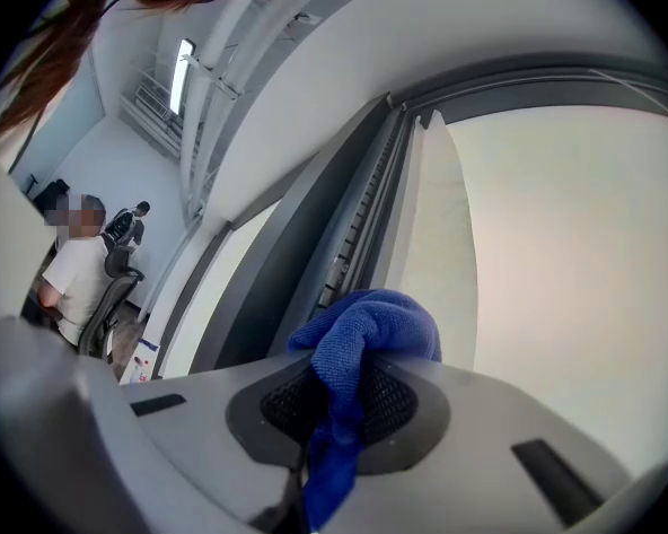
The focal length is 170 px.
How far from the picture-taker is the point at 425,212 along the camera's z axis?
0.621 feet

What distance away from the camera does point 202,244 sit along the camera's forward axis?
81.64 inches

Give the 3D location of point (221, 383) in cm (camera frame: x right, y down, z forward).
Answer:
(-4.3, 4.4, 5.1)

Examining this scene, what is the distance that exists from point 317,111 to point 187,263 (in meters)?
2.537

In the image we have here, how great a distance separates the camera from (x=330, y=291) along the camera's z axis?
115 mm

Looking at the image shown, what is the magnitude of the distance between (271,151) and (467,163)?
0.729 metres

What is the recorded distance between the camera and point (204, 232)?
82.61 inches

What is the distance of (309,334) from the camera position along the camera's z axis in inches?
4.03

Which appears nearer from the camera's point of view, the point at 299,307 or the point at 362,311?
the point at 362,311

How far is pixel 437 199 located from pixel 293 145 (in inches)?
24.21

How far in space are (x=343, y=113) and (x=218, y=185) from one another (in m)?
1.022

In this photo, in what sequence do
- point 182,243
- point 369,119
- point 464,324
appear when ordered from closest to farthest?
1. point 464,324
2. point 369,119
3. point 182,243

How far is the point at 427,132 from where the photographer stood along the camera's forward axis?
278 mm

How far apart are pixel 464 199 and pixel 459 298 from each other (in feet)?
0.407

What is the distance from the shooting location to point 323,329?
101 millimetres

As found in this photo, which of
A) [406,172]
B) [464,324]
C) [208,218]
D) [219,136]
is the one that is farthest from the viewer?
[208,218]

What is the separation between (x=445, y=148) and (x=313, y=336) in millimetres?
343

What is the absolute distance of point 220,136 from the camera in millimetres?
878

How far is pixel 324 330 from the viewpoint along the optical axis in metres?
0.100

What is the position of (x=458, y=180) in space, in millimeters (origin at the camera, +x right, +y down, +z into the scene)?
(165, -116, 180)

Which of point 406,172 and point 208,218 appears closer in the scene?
point 406,172

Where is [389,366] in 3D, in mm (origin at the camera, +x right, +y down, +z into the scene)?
(27, 49, 74)

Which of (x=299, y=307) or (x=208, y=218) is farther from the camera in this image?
(x=208, y=218)
